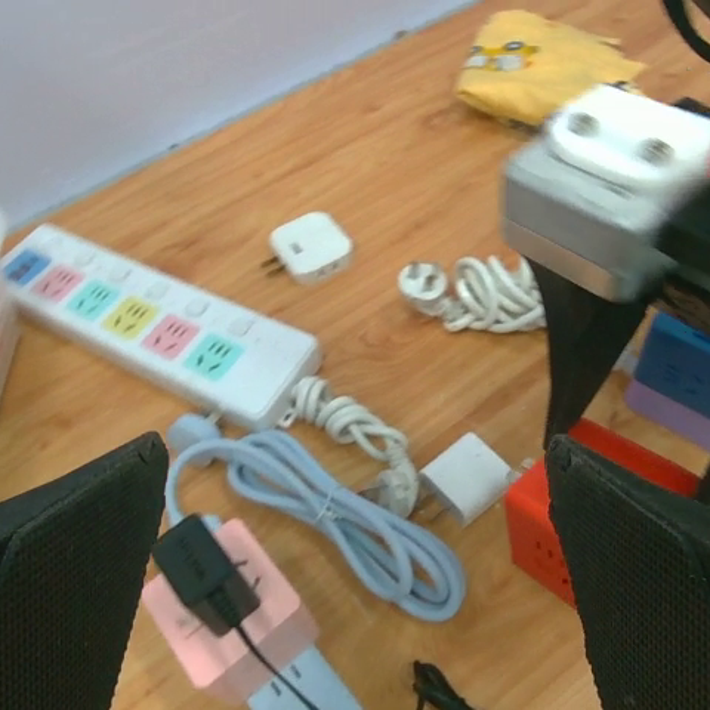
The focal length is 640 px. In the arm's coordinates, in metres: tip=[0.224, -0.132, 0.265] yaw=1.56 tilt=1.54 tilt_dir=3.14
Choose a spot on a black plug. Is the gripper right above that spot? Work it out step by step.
Black plug: pixel (201, 573)
Where the gripper would land: (408, 680)
Offset right in the image ≈ -0.077 m
Offset up in the image ≈ 0.013 m
Image right, in the arm's axes = (cos(yaw), sin(yaw)) = (cos(1.56), sin(1.56)) = (0.011, 1.000)
Image up, in the arm's axes = (-sin(yaw), cos(yaw)) = (-1.000, 0.011)
Move = offset right * image right + offset up * image up = -0.077 * (0.011, 1.000) + 0.013 * (-1.000, 0.011) = (-0.014, -0.077) m
Goal = tip + move = (0.224, -0.132) + (-0.014, -0.077) = (0.210, -0.209) m
Length of the move = sqrt((-0.014)^2 + (-0.077)^2) = 0.078 m
Lined up (within 0.02 m)? 0.078 >= 0.02, so no
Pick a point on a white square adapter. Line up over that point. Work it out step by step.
White square adapter: pixel (309, 243)
Where the gripper would land: (408, 680)
Offset right in the image ≈ -0.073 m
Offset up in the image ≈ 0.334 m
Image right, in the arm's axes = (cos(yaw), sin(yaw)) = (cos(1.56), sin(1.56)) = (0.011, 1.000)
Image up, in the arm's axes = (-sin(yaw), cos(yaw)) = (-1.000, 0.011)
Move = offset right * image right + offset up * image up = -0.073 * (0.011, 1.000) + 0.334 * (-1.000, 0.011) = (-0.335, -0.069) m
Goal = tip + move = (0.224, -0.132) + (-0.335, -0.069) = (-0.111, -0.201) m
Length of the move = sqrt((-0.335)^2 + (-0.069)^2) = 0.342 m
Lined up to begin with (within 0.02 m)? 0.342 >= 0.02, so no
